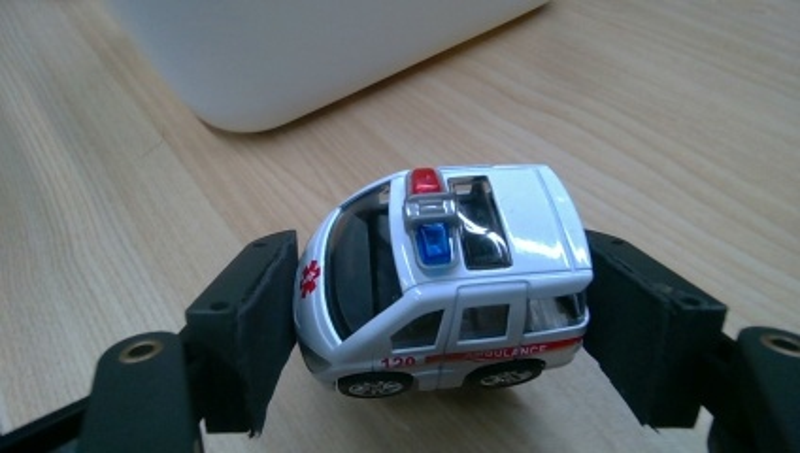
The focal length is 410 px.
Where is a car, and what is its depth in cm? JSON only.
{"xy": [442, 280], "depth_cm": 7.2}
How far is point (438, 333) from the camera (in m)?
0.075
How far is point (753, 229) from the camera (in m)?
0.157
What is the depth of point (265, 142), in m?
0.186
